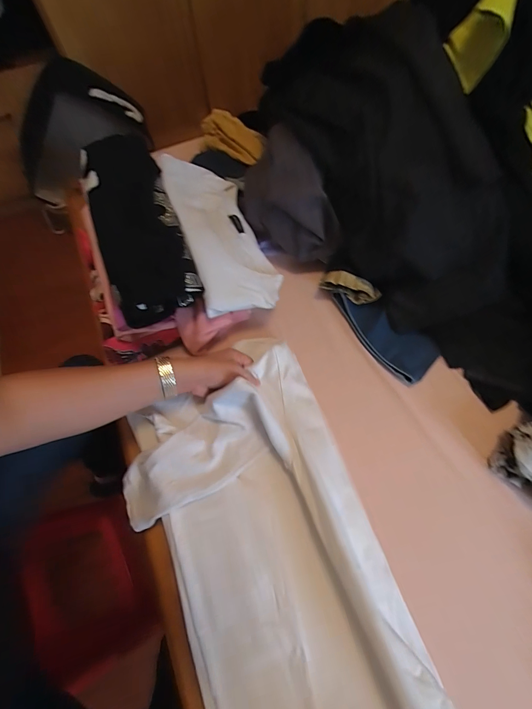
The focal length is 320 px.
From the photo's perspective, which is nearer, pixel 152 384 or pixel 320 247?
pixel 152 384

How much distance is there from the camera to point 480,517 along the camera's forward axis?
0.491 m

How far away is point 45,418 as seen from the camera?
38.8 centimetres

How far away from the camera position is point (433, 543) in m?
0.506

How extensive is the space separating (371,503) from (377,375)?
8.73 inches

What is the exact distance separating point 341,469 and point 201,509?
22.1 cm

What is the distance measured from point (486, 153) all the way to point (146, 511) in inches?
28.60

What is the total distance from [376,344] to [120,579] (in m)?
0.806

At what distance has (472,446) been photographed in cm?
51.7

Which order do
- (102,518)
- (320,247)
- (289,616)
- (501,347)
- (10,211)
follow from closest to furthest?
(289,616), (501,347), (320,247), (102,518), (10,211)

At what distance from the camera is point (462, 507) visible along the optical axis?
50.5 cm

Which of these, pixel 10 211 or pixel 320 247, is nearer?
pixel 320 247

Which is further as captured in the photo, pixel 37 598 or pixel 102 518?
pixel 102 518

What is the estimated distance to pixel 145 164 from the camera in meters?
0.594

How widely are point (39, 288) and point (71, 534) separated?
116.1cm

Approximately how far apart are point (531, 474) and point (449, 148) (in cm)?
48.5

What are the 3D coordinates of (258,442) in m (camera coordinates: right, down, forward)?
(-0.013, 0.144, 0.521)

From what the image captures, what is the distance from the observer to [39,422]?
0.383m

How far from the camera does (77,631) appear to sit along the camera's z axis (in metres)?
0.616

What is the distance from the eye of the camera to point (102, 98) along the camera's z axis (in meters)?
1.001

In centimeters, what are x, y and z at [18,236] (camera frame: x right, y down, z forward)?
(-110.6, -52.9, 142.6)

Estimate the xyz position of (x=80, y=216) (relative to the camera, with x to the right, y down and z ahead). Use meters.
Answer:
(-0.380, -0.281, 0.652)

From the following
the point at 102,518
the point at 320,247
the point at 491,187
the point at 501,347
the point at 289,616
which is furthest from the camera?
the point at 102,518
